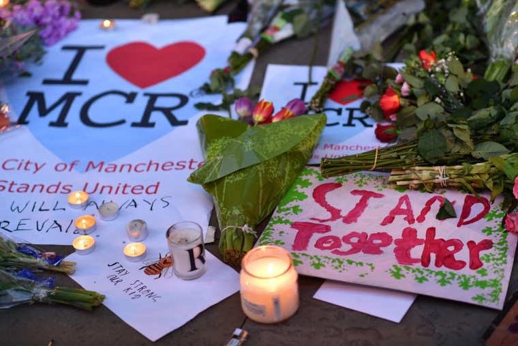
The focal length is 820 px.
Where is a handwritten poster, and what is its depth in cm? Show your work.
Location: (394, 237)
Endpoints: (273, 212), (510, 261)
Apparent size = √((510 − 273)² + (261 − 212)²) = 242 px
Real size ≈ 42.1 cm
Depth = focal length × real size / apparent size = 820 × 42.1 / 242 = 142.7 cm
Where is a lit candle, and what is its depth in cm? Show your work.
Location: (268, 284)
Endpoints: (265, 246), (272, 323)
Apparent size = √((272 − 265)² + (323 − 246)²) = 77 px
Real size ≈ 12.1 cm
Depth = focal length × real size / apparent size = 820 × 12.1 / 77 = 128.9 cm
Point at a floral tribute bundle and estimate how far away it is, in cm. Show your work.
Location: (252, 166)
Endpoints: (219, 250), (293, 100)
Apparent size = √((293 − 219)² + (250 − 100)²) = 167 px
Real size ≈ 30.5 cm
Depth = focal length × real size / apparent size = 820 × 30.5 / 167 = 149.8 cm
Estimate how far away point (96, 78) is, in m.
1.965
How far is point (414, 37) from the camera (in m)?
1.948
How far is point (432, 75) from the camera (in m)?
1.679
